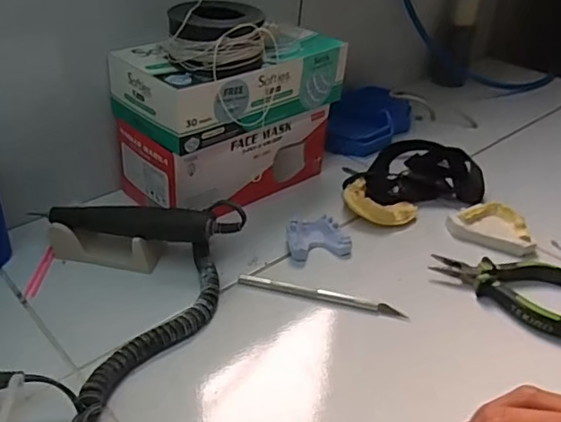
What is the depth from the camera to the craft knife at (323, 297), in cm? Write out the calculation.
Edges: (238, 278), (407, 315)
Real size parallel to the image plane ≈ 14.2 cm
Size in the image = √((407 − 238)² + (315 − 278)²) = 173 px
Focal length ≈ 540 px
Distance from the camera = focal length × real size ÷ size in the image = 540 × 14.2 ÷ 173 = 44.3 cm
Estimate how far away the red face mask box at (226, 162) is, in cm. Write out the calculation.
Edges: (121, 166), (324, 152)
Real size parallel to the image plane ≈ 21.1 cm
Size in the image = √((324 − 121)² + (166 − 152)²) = 203 px
Distance from the camera = focal length × real size ÷ size in the image = 540 × 21.1 ÷ 203 = 56.1 cm
